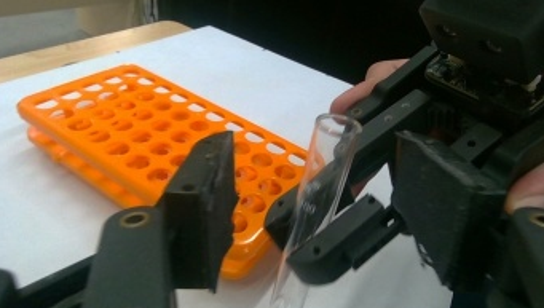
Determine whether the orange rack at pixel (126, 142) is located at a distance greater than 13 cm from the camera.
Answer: Yes
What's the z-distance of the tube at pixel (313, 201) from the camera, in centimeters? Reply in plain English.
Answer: The tube at pixel (313, 201) sits 11.9 cm from the camera.
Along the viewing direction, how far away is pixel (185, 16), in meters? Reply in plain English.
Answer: From the viewpoint of this photo, pixel (185, 16) is 1.439 m away.
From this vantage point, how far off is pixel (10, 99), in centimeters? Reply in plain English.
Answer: Relative to the camera, pixel (10, 99) sits at a depth of 37.4 cm.
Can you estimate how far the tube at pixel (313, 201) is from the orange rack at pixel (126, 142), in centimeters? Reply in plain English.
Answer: The vector from the orange rack at pixel (126, 142) to the tube at pixel (313, 201) has a length of 20.3 cm.
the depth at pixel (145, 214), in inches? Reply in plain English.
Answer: Along the camera's viewing axis, pixel (145, 214) is 2.9 in out.
